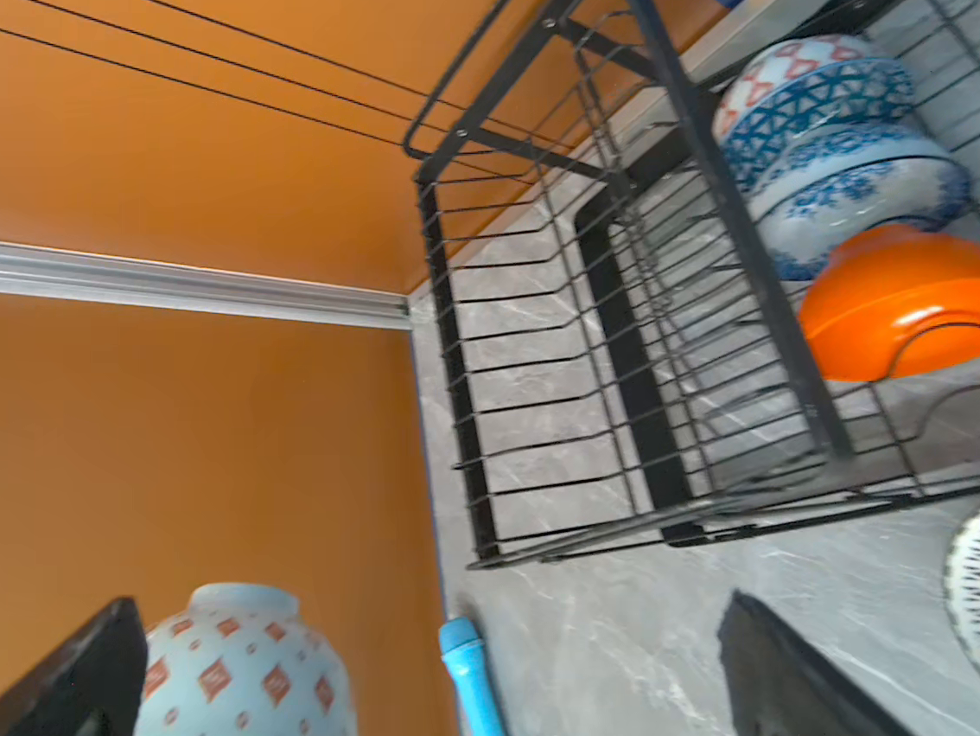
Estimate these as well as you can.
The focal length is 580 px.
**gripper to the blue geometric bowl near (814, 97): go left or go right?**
Right

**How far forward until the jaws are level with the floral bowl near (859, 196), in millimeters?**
255 millimeters

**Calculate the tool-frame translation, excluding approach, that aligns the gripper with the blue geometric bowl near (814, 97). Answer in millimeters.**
226 millimeters to the right and 32 millimeters up

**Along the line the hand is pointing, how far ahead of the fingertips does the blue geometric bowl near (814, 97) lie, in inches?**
11.2 inches

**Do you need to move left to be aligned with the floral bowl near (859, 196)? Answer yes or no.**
No

